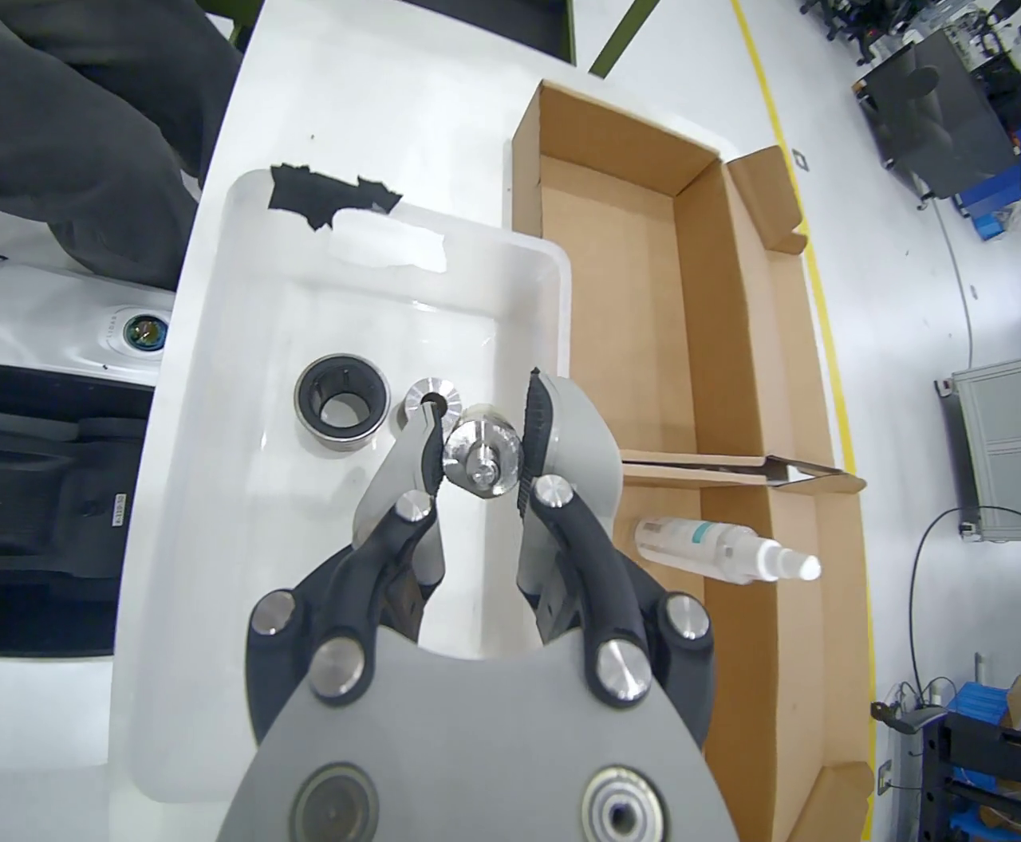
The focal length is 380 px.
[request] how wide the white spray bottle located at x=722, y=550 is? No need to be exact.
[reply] My estimate is 4 centimetres.
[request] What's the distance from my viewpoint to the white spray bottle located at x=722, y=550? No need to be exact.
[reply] I'd estimate 25 centimetres.
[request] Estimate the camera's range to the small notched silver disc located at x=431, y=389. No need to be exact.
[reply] Its depth is about 25 centimetres.
